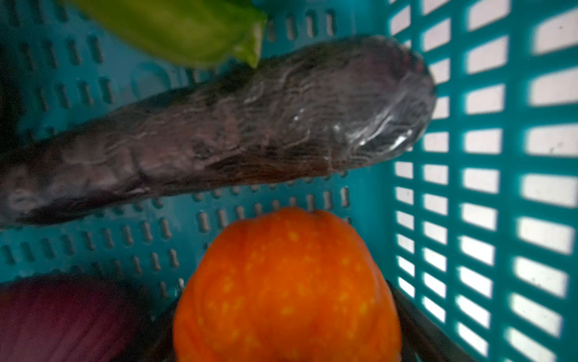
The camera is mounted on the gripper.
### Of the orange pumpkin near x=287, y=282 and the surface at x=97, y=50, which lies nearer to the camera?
the orange pumpkin near x=287, y=282

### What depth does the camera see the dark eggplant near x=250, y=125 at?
0.057 m

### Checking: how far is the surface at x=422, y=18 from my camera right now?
0.068 m

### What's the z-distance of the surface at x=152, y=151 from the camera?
0.060 m

